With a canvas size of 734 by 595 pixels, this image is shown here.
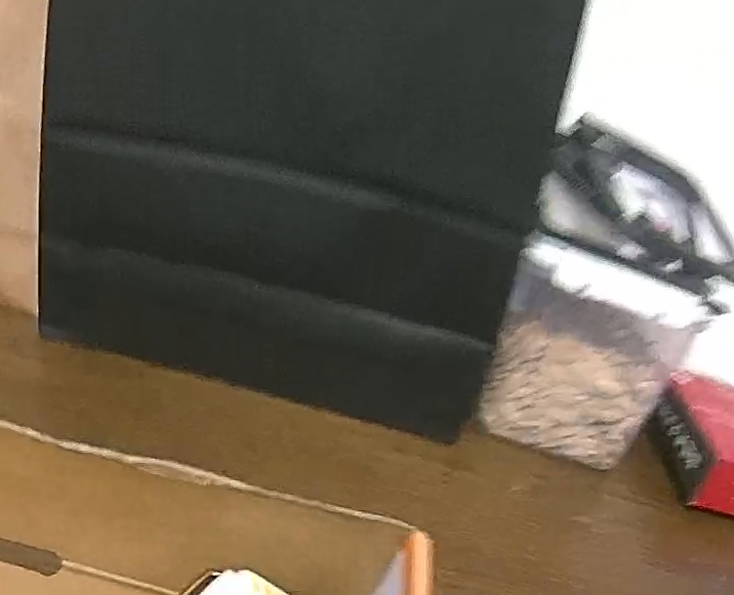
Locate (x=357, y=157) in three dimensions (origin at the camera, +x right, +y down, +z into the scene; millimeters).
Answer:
(-3, -67, 363)

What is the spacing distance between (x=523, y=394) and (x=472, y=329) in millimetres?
57

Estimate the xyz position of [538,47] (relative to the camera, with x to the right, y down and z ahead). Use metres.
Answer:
(0.080, -0.114, 0.326)

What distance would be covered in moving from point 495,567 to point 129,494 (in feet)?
0.588

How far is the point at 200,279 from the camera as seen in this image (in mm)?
402

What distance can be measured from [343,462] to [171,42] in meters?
0.229

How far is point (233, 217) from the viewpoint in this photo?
0.385 m

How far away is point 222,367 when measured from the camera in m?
0.422

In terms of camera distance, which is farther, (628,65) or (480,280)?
(628,65)

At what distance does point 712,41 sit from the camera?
1.341ft

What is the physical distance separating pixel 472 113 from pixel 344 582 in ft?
0.699

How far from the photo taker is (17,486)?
26.7 centimetres

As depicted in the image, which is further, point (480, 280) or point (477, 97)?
point (480, 280)

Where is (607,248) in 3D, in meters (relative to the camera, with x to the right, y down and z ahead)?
(0.119, -0.029, 0.367)

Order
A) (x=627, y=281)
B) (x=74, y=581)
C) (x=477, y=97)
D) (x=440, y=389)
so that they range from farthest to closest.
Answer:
1. (x=440, y=389)
2. (x=627, y=281)
3. (x=477, y=97)
4. (x=74, y=581)

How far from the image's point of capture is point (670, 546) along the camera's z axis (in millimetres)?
391

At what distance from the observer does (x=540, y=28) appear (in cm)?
32.2

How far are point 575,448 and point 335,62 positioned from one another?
24.7 centimetres

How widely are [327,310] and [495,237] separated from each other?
0.316 feet

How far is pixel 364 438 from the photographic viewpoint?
41.1 cm

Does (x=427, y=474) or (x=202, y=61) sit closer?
(x=202, y=61)

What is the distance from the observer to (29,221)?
0.425 meters

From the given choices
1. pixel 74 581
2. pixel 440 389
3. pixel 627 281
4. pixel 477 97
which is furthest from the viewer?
pixel 440 389
